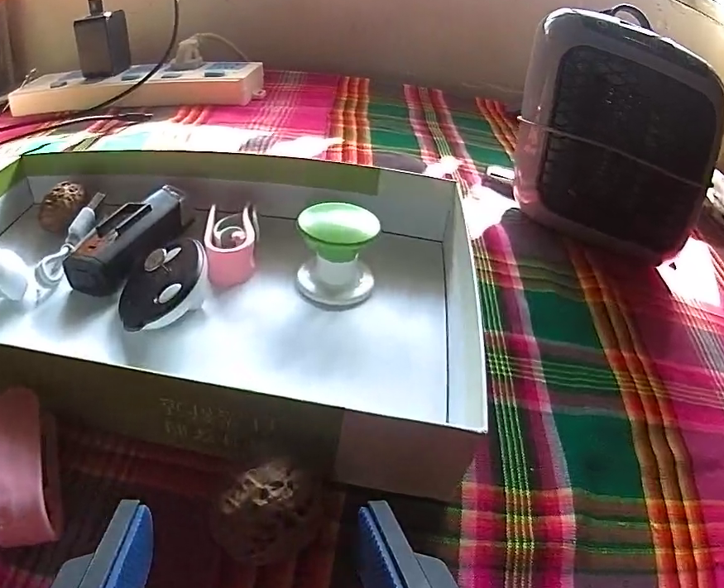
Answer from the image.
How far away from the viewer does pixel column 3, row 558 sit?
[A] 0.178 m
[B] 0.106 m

[B]

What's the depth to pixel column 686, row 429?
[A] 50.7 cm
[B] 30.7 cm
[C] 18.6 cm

[C]

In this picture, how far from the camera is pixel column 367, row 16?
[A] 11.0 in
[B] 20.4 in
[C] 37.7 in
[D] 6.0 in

[B]

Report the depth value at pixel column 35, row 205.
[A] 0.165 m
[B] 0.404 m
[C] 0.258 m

[C]

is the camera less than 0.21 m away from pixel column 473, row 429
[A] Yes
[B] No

[A]

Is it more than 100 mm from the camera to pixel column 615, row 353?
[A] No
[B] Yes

[B]

